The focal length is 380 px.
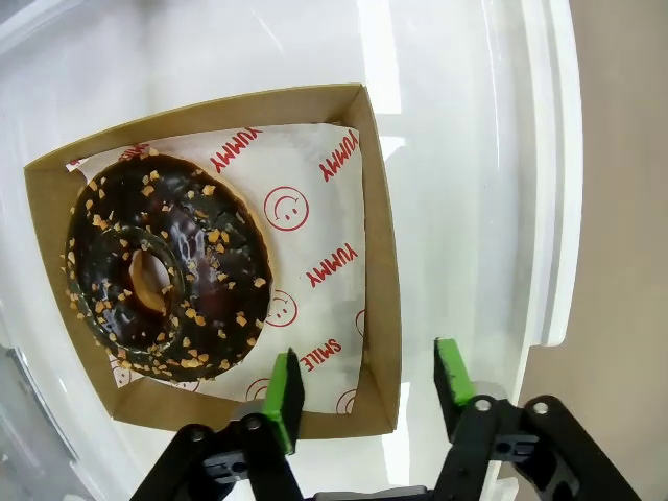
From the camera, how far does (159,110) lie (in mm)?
135

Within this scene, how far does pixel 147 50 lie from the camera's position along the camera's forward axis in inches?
4.88

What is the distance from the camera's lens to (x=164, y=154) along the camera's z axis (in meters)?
0.12

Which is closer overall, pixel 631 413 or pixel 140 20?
pixel 140 20

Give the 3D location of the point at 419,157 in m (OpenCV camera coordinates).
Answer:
(0.032, -0.037, 0.136)

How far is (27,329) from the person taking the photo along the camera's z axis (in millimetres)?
183

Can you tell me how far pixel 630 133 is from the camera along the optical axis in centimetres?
13.0

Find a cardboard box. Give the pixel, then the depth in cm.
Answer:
[381, 208], 12.5 cm

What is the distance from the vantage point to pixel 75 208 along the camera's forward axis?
0.416ft

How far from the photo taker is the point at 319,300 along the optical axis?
0.16 meters

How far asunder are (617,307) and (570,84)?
0.406ft

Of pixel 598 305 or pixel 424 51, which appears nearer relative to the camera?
pixel 424 51

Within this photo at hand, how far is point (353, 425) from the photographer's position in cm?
14.8

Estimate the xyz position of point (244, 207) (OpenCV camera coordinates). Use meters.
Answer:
(-0.030, -0.017, 0.128)

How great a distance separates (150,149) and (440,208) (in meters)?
0.12

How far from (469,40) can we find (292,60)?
0.217ft

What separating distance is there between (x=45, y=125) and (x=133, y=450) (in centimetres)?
21.0

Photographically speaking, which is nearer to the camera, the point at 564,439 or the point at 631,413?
the point at 564,439
